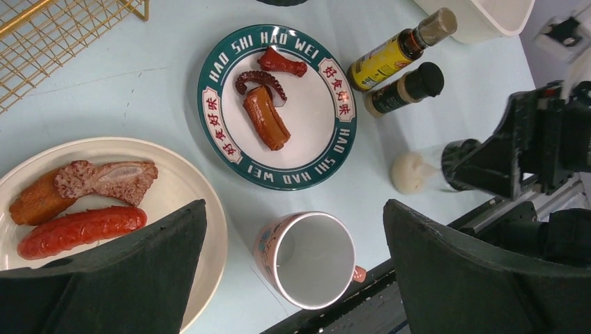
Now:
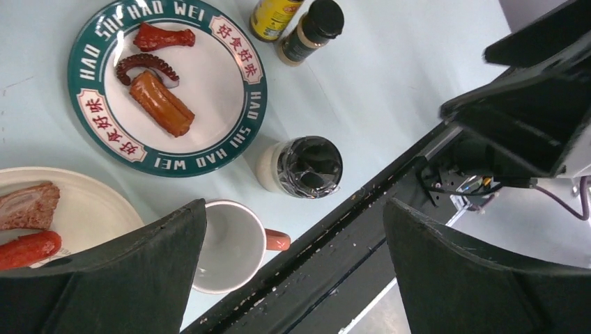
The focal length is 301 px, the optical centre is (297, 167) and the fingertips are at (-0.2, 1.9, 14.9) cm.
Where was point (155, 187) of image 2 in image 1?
[239, 194]
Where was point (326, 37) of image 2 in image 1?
[428, 94]
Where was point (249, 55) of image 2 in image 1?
[346, 96]
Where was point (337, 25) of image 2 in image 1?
[439, 86]
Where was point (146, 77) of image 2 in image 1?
[261, 91]
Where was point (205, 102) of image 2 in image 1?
[301, 127]
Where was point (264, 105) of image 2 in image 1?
[351, 142]
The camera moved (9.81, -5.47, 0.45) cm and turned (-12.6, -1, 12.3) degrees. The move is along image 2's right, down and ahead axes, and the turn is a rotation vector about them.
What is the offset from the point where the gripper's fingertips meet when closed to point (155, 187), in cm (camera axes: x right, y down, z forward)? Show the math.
Same point in image 1: (239, 194)
Lens distortion: small
With the camera's turn undone = (239, 194) rotated by (12.6, 1, -12.3) degrees = (244, 139)
Shift in x = 244 - 155 = 89 px
Pixels from centre = 244 - 297 = -53 px
Depth = (focal length × move right - pixels from centre × move ahead) / shift = (301 × 9.81 - (-53) × 0.45) / 89 = (2952.81 - (-23.85)) / 89 = 2976.66 / 89 = 33.4 cm
Right of the camera = (x - centre x) × depth / focal length = (155 - 297) × 33.4 / 301 = -15.8 cm
Down from the camera = (y - centre y) × depth / focal length = (187 - 167) × 33.4 / 301 = 2.2 cm
From the fingertips = (right, down, depth) - fingertips = (-15.8, 2.2, 33.4) - (-0.2, 1.9, 14.9) = (-15.6, 0.3, 18.5) cm
Would closing now pinch that exact spot? no
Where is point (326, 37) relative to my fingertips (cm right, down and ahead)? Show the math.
Same point in image 1: (428, 94)
Lens distortion: small
With the camera's turn undone = (428, 94) rotated by (12.6, 1, -12.3) degrees = (419, -13)
Shift in x = 419 - 326 = 93 px
Pixels from centre = 419 - 297 = 122 px
Depth = (focal length × move right - pixels from centre × move ahead) / shift = (301 × 9.81 - 122 × 0.45) / 93 = (2952.81 - 54.9) / 93 = 2897.91 / 93 = 31.2 cm
Right of the camera = (x - centre x) × depth / focal length = (326 - 297) × 31.2 / 301 = 3.0 cm
Down from the camera = (y - centre y) × depth / focal length = (37 - 167) × 31.2 / 301 = -13.5 cm
From the fingertips = (right, down, depth) - fingertips = (3.0, -13.5, 31.2) - (-0.2, 1.9, 14.9) = (3.2, -15.4, 16.3) cm
Would closing now pinch that exact spot? no
